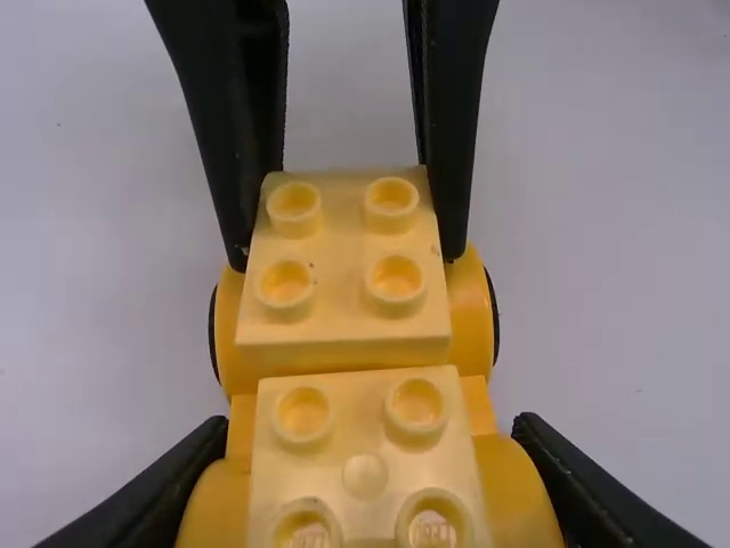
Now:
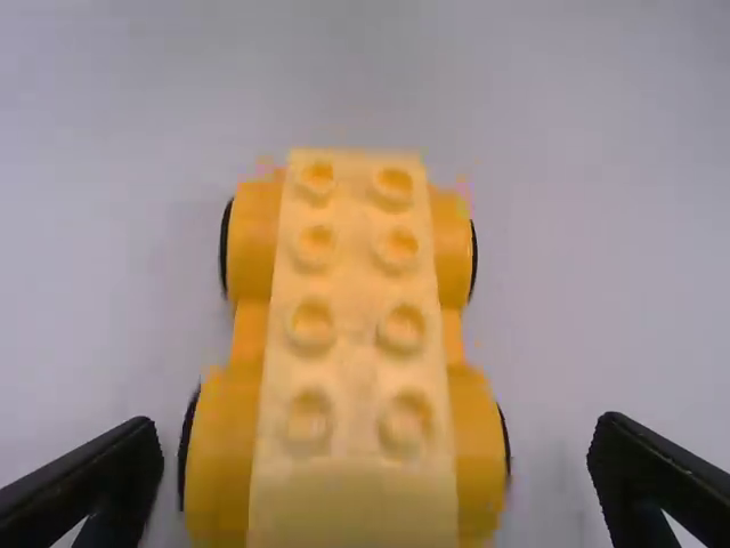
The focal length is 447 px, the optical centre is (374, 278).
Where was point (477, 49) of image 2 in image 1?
hidden
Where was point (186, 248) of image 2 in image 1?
[160, 346]
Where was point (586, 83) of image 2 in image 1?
[565, 105]
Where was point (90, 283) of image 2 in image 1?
[58, 402]
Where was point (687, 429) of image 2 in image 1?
out of view
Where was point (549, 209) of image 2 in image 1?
[549, 241]
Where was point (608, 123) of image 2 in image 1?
[596, 141]
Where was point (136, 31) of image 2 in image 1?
[104, 132]
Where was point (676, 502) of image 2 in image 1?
on the gripper
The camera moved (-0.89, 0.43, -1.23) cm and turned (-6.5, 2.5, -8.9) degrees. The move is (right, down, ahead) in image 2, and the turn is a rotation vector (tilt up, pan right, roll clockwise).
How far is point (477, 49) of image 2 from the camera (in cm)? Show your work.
Same point in image 1: hidden, so can't triangulate
Depth by eye ~ 19.6 cm
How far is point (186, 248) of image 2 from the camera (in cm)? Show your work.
Same point in image 1: (160, 346)
Lens distortion: small
Corrected for the turn = (160, 346) rotated by (6.5, -2.5, 8.9) degrees = (133, 260)
Shift in x = 133 - 186 = -53 px
Pixels from centre = 133 - 374 = -241 px
Depth = (focal length * move right - pixels from centre * move ahead) / shift = (447 * (-0.89) - (-241) * (-1.23)) / (-53) = (-397.83 - 296.43) / (-53) = -694.26 / (-53) = 13.1 cm
